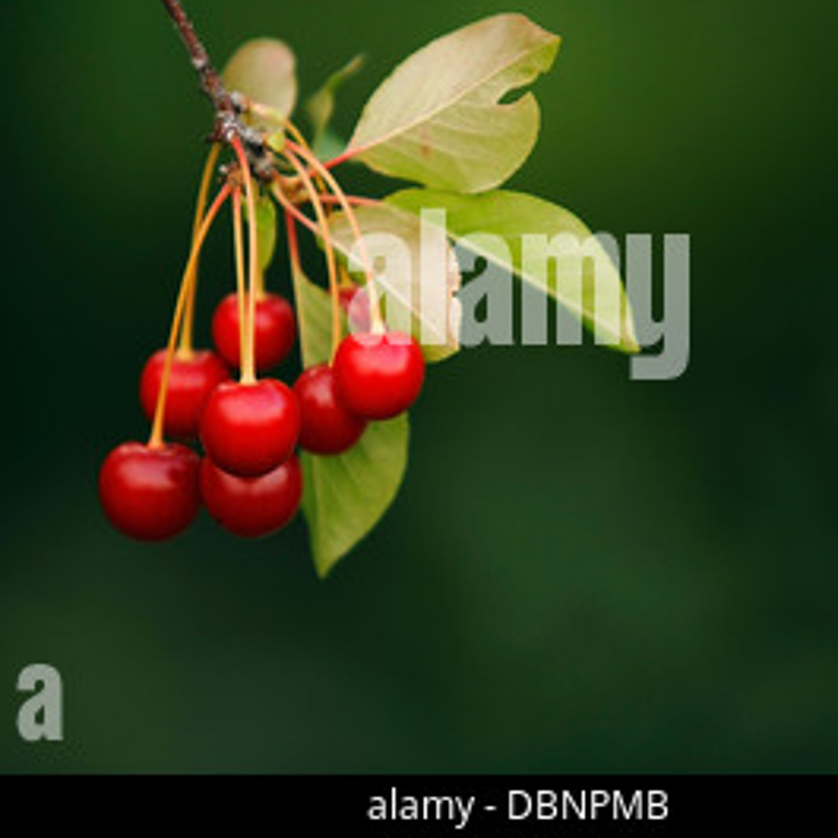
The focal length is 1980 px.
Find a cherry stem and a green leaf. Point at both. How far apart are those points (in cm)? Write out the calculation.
Cherry stem: at (178, 320), depth ≈ 26.1 cm
Green leaf: at (349, 472), depth ≈ 26.3 cm
Difference in the image plane ≈ 3.0 cm
Depth difference = 26.3 - 26.1 = 0.2 cm
Straight-line distance = sqrt(difference in the image plane^2 + depth difference^2) = sqrt(3.0^2 + 0.2^2) = 3.0 cm
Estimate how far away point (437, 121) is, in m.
0.245
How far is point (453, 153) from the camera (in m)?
0.244
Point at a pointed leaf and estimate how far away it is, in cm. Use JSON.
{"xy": [542, 254], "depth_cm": 23.8}
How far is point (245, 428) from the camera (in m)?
0.234
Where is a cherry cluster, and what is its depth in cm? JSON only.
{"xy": [251, 409], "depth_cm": 23.5}
